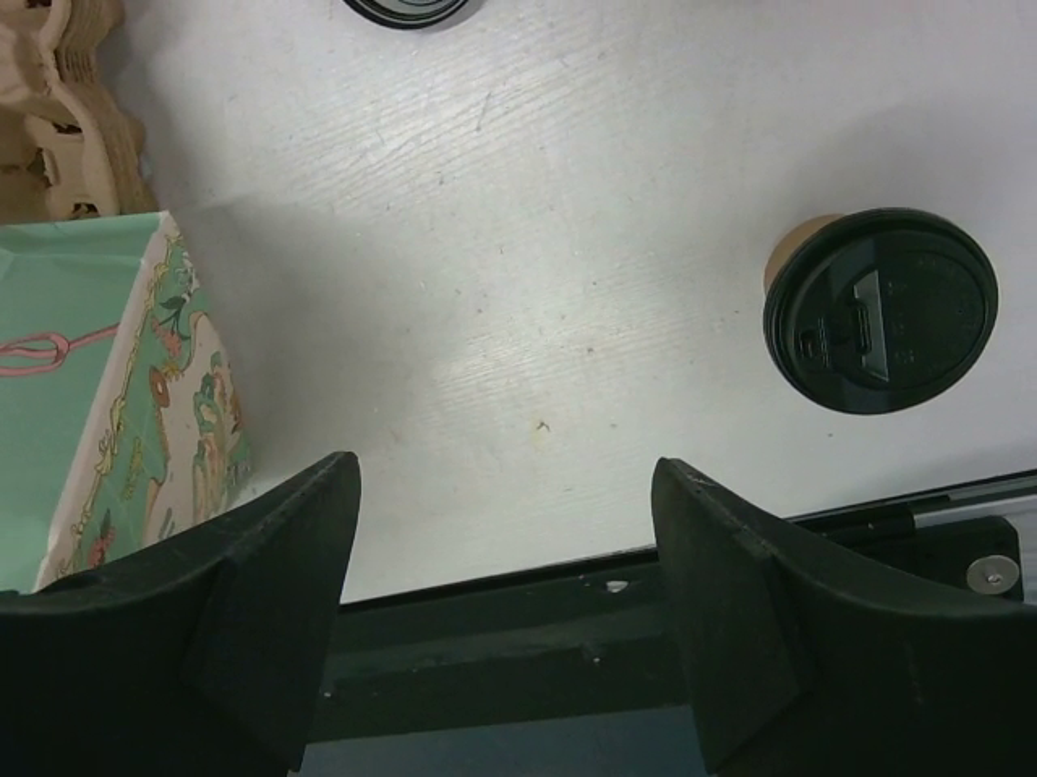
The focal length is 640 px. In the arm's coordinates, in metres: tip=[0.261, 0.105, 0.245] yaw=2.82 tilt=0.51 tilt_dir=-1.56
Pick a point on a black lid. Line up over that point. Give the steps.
Black lid: at (880, 311)
Where the gripper would land: (584, 262)
Error right in the image ≈ 0.128 m
Error up in the image ≈ 0.006 m, after correcting for the viewing angle (in raw pixels, the point is below the landing spot)
Image right, in the arm's axes = (cos(yaw), sin(yaw)) = (cos(2.82), sin(2.82)) = (-0.949, 0.316)
Image up, in the arm's axes = (-sin(yaw), cos(yaw)) = (-0.316, -0.949)
Move = error right · image right + error up · image up = 0.128 · (-0.949, 0.316) + 0.006 · (-0.316, -0.949) = (-0.123, 0.035) m
New position = tip + move = (0.261, 0.105) + (-0.123, 0.035) = (0.138, 0.140) m
Distance to move = √((-0.123)² + 0.035²) = 0.128 m
Lined up to begin with (within 0.02 m)? 0.128 ≥ 0.02, so no
